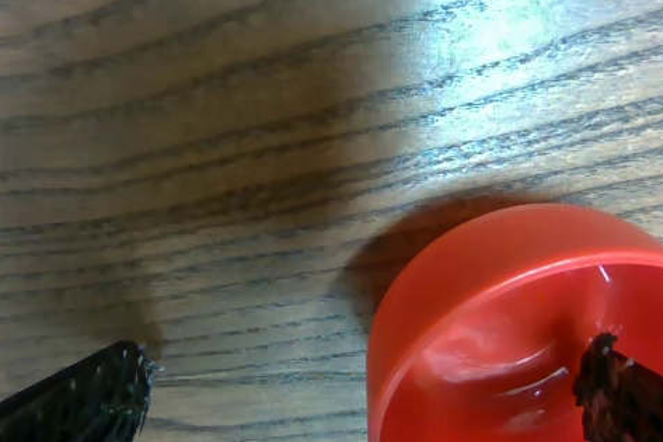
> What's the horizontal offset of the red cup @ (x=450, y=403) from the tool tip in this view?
right 0.7 in
